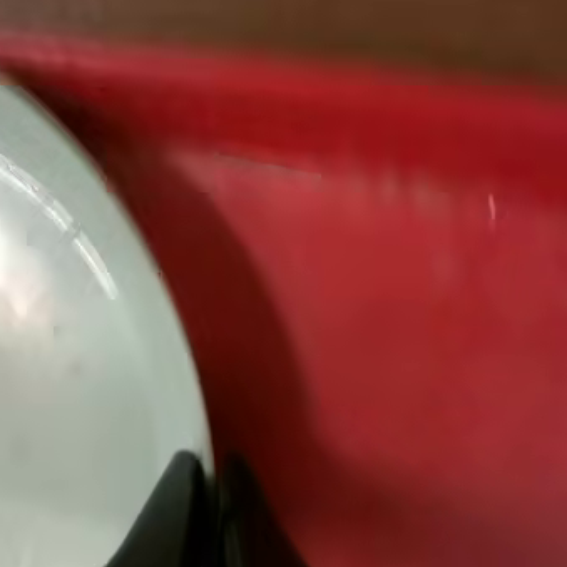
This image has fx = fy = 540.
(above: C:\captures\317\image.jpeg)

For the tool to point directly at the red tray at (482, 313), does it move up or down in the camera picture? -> Up
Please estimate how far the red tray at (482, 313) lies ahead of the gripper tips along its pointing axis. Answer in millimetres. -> 14mm
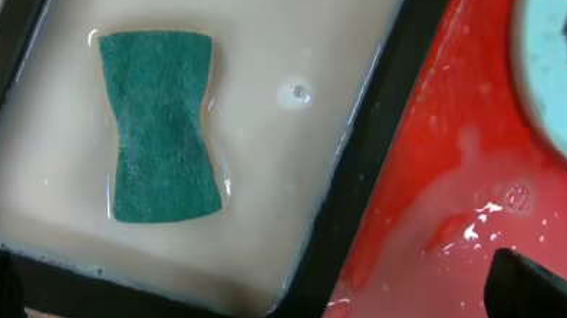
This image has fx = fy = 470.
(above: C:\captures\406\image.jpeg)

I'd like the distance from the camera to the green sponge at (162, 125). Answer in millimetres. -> 230mm
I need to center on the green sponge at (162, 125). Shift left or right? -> Left
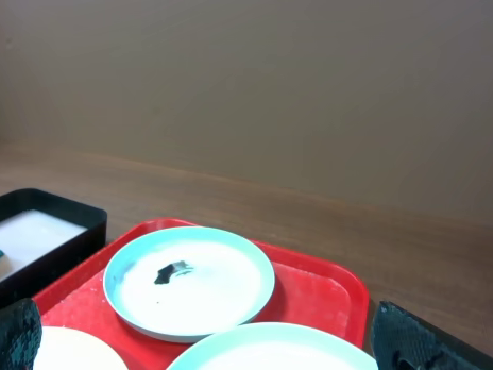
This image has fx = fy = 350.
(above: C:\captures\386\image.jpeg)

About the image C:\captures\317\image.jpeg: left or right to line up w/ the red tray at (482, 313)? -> Right
